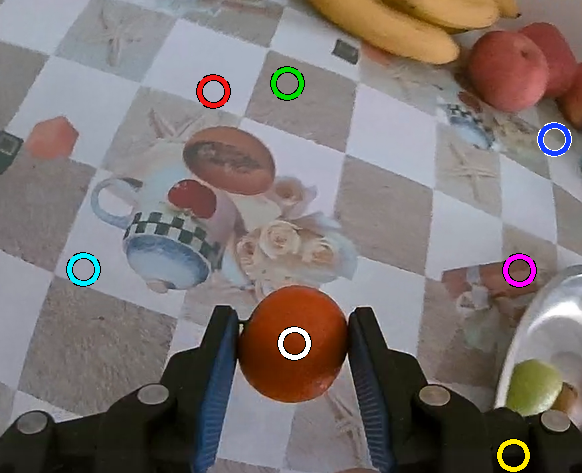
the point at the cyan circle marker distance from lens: 18.5 cm
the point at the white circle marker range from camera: 11.3 cm
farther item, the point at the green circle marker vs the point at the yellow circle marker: the point at the green circle marker
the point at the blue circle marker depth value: 34.4 cm
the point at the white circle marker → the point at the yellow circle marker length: 6.6 cm
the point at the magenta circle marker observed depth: 26.9 cm
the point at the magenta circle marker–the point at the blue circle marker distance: 17.3 cm
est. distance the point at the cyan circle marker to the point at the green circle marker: 17.0 cm
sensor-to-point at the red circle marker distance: 23.8 cm
